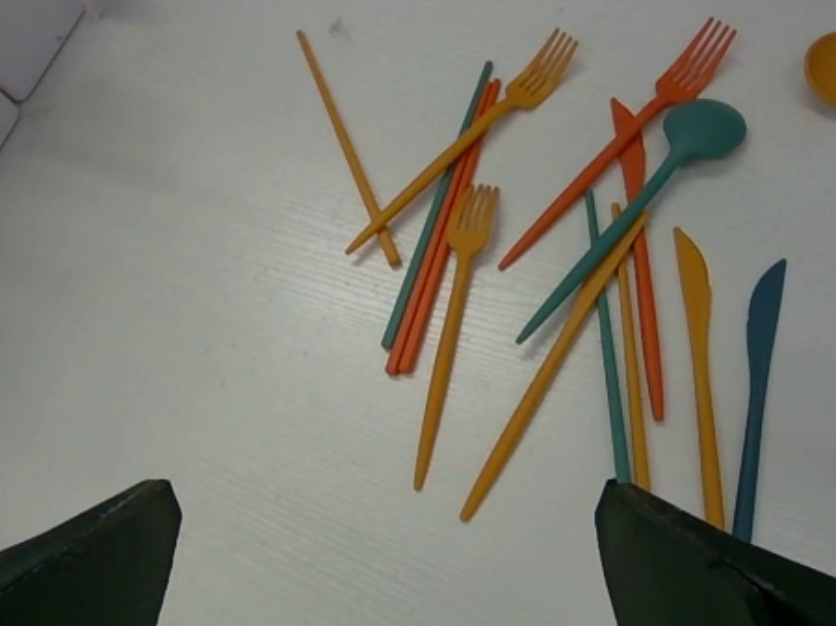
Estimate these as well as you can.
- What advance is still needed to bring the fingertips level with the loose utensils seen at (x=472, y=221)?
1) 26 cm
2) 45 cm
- 1) 26 cm
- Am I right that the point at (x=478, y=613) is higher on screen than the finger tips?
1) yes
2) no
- 2) no
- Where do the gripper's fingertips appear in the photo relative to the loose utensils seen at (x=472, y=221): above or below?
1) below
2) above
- 1) below
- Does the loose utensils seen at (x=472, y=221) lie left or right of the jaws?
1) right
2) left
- 1) right
